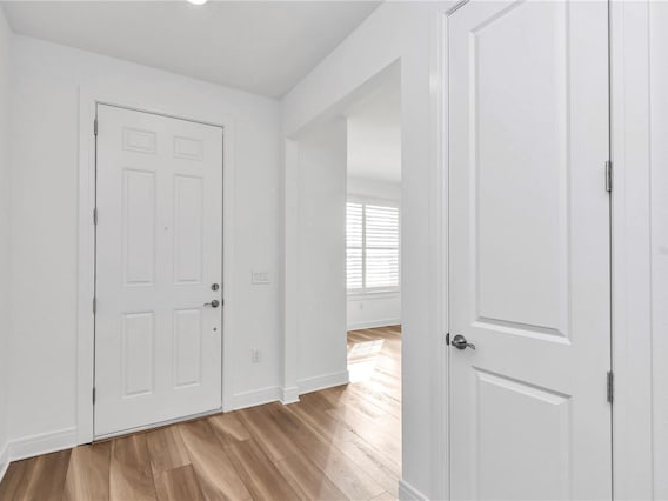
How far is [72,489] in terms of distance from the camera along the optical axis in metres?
1.88

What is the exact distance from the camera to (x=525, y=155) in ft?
4.33

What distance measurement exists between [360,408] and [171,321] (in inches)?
66.0

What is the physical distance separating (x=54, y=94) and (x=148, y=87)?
1.95ft

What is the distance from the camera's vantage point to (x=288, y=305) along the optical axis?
10.1ft

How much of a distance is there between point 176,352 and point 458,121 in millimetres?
2485

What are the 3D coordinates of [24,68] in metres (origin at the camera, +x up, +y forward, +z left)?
(1.16, 2.21, 1.99)

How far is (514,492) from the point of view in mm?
1346

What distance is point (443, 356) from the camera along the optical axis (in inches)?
63.7

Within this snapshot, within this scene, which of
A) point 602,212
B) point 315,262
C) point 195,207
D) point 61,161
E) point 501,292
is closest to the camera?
point 602,212

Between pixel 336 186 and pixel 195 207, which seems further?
pixel 336 186

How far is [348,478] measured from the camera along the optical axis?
6.61 ft

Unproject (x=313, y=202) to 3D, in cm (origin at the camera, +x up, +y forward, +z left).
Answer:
(45, 333, 20)

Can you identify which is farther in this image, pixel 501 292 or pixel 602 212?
pixel 501 292

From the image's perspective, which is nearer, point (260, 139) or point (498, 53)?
point (498, 53)

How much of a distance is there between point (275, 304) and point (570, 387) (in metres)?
2.39

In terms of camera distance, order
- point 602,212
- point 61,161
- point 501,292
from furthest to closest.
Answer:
point 61,161, point 501,292, point 602,212

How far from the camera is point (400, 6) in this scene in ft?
6.06

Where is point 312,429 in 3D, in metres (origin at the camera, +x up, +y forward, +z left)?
(-1.31, 2.57, 0.16)

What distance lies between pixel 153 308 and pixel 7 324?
2.69 ft

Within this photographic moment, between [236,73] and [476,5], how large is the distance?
6.16ft

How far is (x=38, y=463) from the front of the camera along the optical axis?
2101 millimetres

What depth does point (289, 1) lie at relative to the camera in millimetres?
1964
